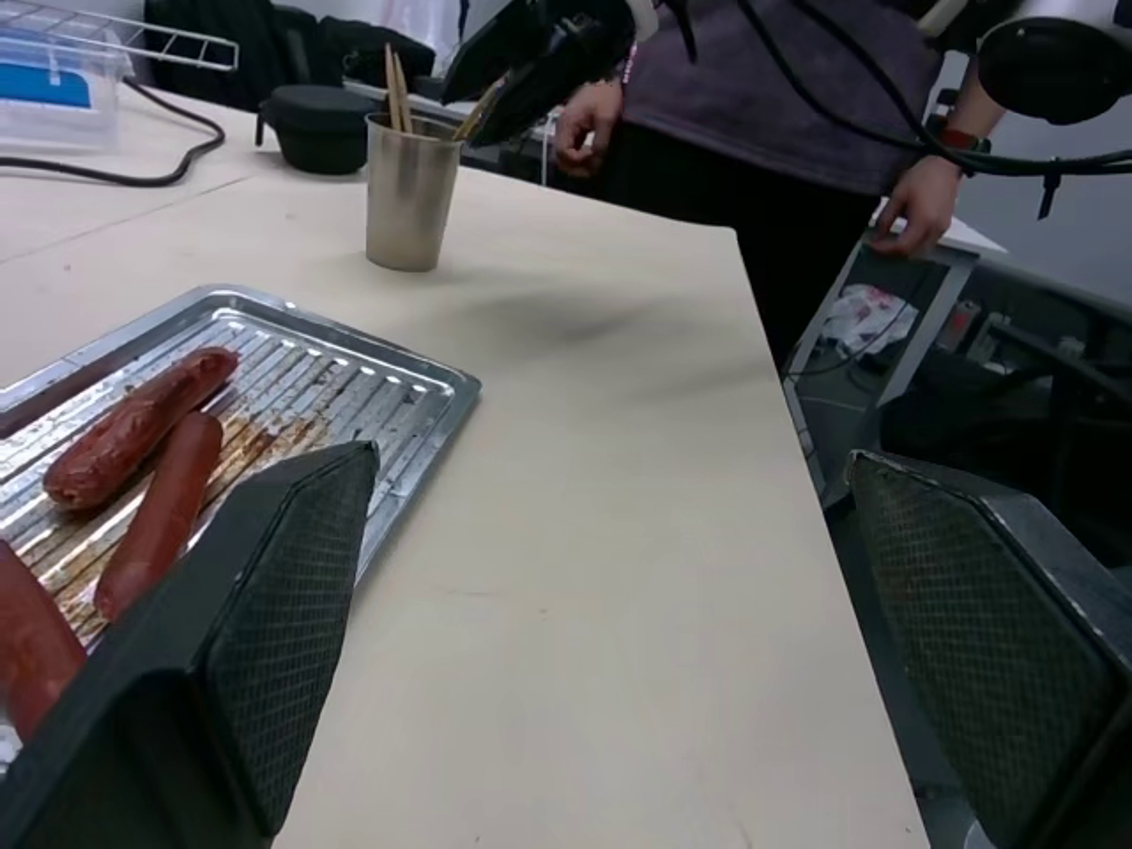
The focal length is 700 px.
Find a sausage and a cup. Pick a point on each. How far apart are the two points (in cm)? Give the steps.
Sausage: at (92, 469), depth ≈ 22.3 cm
Cup: at (414, 167), depth ≈ 41.8 cm
Gap in the image plane ≈ 18.3 cm
Depth gap = 41.8 - 22.3 = 19.5 cm
Straight-line distance = √(gap in the image plane² + depth gap²) = √(18.3² + 19.5²) = 26.7 cm
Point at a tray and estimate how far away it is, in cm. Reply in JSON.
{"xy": [315, 384], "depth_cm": 31.3}
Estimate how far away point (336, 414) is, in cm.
29.7
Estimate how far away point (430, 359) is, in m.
0.339
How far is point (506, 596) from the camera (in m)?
0.239
